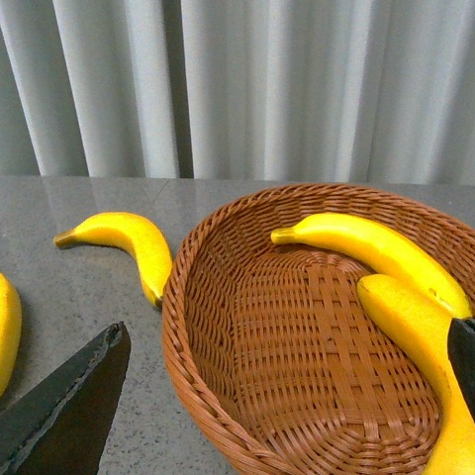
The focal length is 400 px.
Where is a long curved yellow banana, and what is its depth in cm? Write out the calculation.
Location: (355, 237)
Edges: (300, 222), (461, 288)
Apparent span = √((461 - 300)² + (288 - 222)²) = 174 px
True span ≈ 15.9 cm
Depth = focal length × true span / apparent span = 400 × 15.9 / 174 = 36.6 cm
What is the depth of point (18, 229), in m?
0.48
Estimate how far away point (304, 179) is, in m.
0.66
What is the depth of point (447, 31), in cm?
53.5
